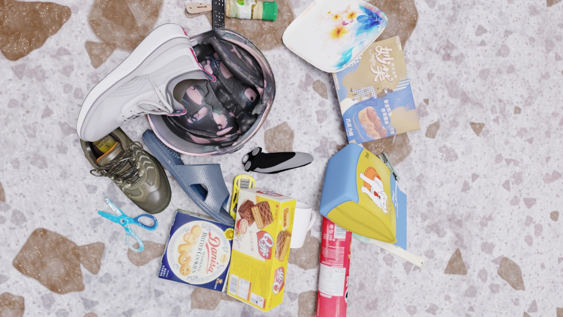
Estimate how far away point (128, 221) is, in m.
0.835
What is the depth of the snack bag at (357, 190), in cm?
86.9
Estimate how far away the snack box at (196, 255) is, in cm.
86.5
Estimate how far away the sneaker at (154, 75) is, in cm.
70.6
